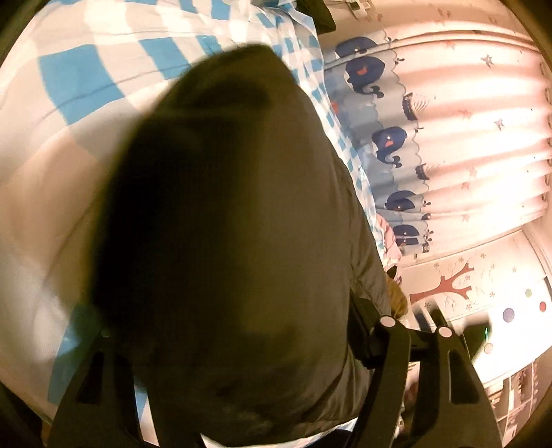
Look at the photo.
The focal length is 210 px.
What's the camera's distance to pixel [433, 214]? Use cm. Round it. 122 centimeters
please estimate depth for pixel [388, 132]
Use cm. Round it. 91 centimeters
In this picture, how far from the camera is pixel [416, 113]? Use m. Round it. 0.82 meters
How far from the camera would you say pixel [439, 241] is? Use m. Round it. 1.38 meters
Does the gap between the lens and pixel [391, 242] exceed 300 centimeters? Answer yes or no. no
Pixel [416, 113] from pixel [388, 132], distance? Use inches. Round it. 8 inches
